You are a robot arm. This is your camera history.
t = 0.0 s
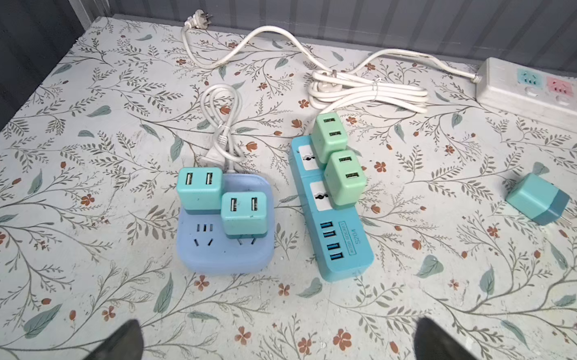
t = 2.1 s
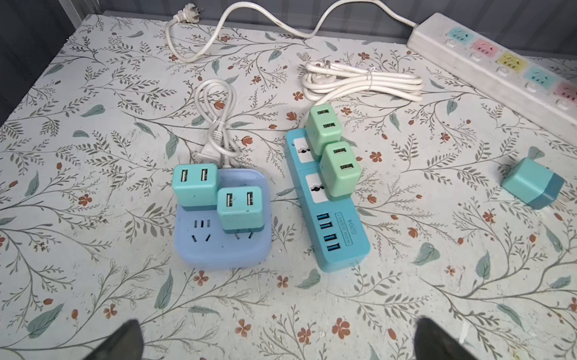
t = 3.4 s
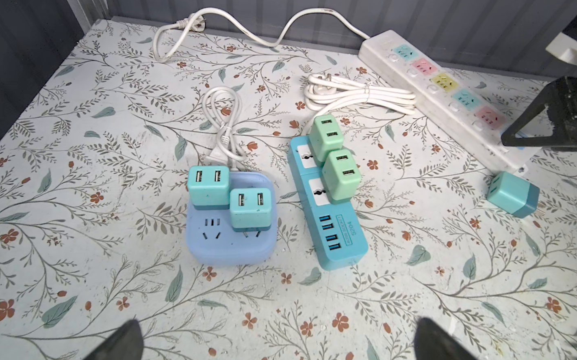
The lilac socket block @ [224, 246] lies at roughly 11.0 inches from the camera.
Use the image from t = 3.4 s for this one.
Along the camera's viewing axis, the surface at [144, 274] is 11.3 inches out.
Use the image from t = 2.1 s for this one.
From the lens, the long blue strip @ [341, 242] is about 10.8 inches away.
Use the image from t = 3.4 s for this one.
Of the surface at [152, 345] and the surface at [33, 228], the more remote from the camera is the surface at [33, 228].
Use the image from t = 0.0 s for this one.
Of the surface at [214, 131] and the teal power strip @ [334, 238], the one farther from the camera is the surface at [214, 131].
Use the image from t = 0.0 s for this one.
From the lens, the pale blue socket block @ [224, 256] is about 10.2 inches away.
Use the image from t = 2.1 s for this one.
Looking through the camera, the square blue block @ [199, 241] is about 10.4 inches away.
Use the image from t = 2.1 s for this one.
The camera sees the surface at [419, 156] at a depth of 14.6 inches.
